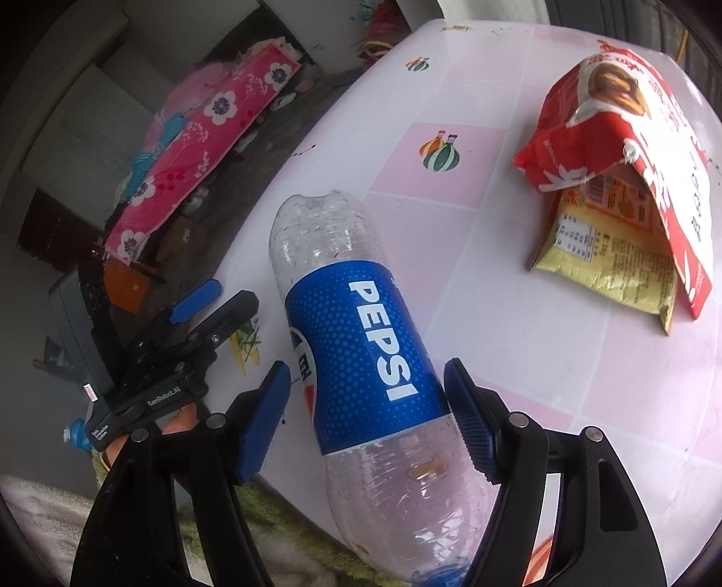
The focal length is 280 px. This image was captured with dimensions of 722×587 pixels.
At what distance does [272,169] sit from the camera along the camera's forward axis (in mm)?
1288

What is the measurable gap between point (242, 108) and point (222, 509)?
202.4 centimetres

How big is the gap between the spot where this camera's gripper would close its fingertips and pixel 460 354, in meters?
0.046

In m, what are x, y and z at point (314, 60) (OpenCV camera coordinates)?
(-0.394, -1.759, 1.483)

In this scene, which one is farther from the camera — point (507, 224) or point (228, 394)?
point (228, 394)

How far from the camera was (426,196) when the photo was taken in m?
0.176

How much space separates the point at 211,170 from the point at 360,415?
6.235ft

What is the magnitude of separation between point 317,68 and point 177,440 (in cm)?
229.8

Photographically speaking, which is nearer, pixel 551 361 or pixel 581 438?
pixel 581 438

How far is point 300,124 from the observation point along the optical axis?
4.553 ft

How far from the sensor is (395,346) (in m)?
0.101

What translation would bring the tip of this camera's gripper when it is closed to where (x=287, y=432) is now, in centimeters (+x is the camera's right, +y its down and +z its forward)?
(-5.1, 5.0, 2.7)

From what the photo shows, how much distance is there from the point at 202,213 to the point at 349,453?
6.217ft

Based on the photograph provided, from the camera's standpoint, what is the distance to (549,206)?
13.4cm

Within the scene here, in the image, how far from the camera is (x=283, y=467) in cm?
14.8

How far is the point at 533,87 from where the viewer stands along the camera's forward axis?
173mm

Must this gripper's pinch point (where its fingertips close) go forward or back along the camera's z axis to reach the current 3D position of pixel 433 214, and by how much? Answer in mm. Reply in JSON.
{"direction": "forward", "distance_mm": 39}

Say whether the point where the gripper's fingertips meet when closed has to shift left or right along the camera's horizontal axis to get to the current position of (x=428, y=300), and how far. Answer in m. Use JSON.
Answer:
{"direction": "right", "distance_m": 0.033}

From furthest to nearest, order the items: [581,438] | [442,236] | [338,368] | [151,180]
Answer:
[151,180] > [442,236] > [338,368] > [581,438]

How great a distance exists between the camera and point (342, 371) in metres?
0.096

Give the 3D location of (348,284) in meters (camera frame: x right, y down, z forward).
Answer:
(-0.007, -0.005, 0.111)

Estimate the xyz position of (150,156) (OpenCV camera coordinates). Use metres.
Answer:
(-1.481, -0.955, 1.269)

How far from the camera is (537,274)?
126 millimetres

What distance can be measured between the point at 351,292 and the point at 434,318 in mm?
56

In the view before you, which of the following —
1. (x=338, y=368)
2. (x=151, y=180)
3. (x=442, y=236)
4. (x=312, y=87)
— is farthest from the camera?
(x=312, y=87)

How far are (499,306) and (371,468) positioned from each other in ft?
0.320

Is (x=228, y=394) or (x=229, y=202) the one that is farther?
(x=229, y=202)
